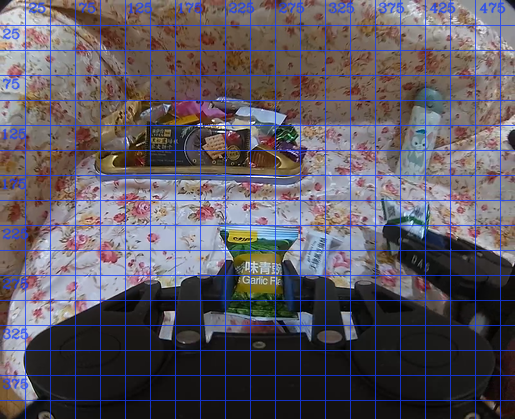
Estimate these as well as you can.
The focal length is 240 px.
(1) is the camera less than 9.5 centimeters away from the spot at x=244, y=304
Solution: Nope.
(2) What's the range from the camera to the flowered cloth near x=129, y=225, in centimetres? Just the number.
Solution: 25.1
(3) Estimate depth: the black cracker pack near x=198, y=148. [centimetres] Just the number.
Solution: 29.2
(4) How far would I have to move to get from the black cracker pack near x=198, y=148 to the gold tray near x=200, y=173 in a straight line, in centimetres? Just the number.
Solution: 3.1
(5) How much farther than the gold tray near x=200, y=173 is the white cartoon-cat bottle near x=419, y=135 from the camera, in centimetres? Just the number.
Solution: 7.5
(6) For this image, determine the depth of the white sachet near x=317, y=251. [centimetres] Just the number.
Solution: 24.1
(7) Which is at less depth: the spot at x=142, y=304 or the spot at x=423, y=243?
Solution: spot at x=142, y=304
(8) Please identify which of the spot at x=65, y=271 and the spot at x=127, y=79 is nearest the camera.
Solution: spot at x=65, y=271
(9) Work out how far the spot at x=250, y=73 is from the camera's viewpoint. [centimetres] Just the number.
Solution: 37.2
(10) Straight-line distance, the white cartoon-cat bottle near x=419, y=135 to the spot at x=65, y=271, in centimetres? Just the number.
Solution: 57.9
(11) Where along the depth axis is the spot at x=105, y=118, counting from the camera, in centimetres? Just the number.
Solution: 28.1
